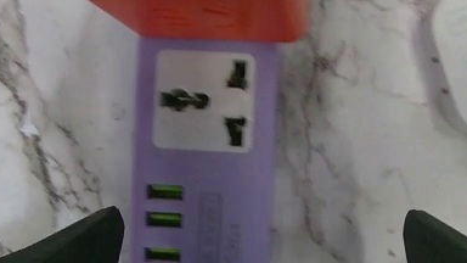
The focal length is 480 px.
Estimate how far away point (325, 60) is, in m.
0.193
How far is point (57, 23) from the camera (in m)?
0.195
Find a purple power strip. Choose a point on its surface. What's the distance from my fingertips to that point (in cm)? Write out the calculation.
Where the fingertips would meet: pixel (262, 222), depth ≈ 14.9 cm
Purple power strip: pixel (204, 94), depth ≈ 16.4 cm
Ahead = object depth − fingertip depth = 16.4 − 14.9 = 1.5 cm
Right of the fingertips ≈ -2.0 cm
Down from the fingertips ≈ -4.2 cm
Total distance = √(ahead² + right² + down²) = √(1.5² + (-2.0)² + (-4.2)²) = 4.9 cm
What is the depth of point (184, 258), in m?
0.165
